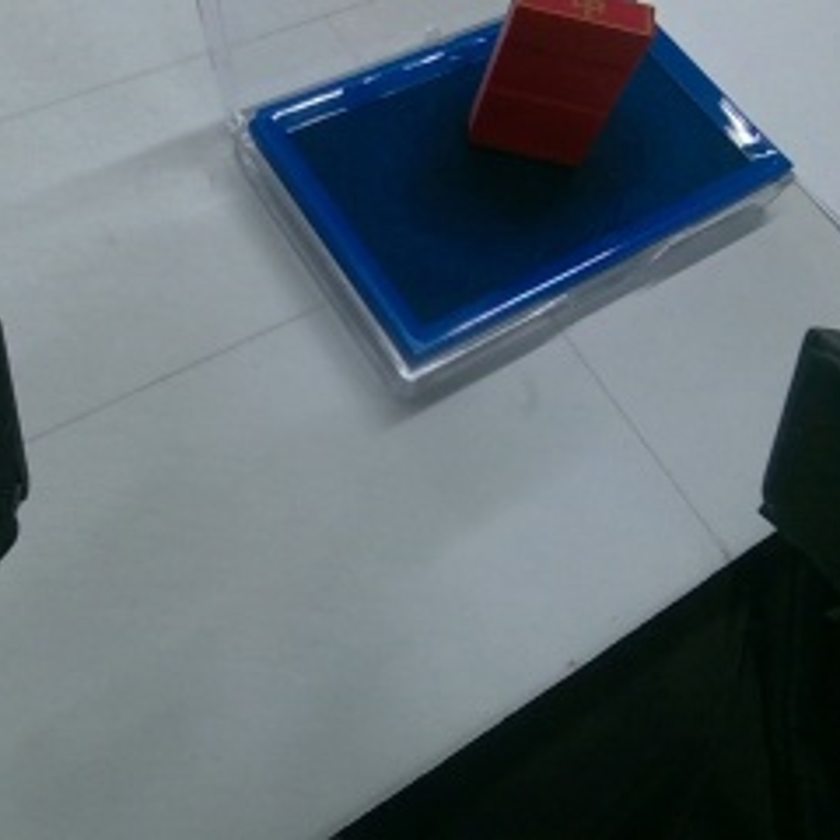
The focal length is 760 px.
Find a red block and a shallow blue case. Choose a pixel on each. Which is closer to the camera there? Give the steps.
Red block: at (572, 43), depth ≈ 17.5 cm
Shallow blue case: at (470, 236), depth ≈ 19.5 cm
Compare the depths: 17.5 < 19.5
Closer to the camera: red block
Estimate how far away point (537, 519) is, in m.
0.183
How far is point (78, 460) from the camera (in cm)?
17.7
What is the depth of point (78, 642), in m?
0.161
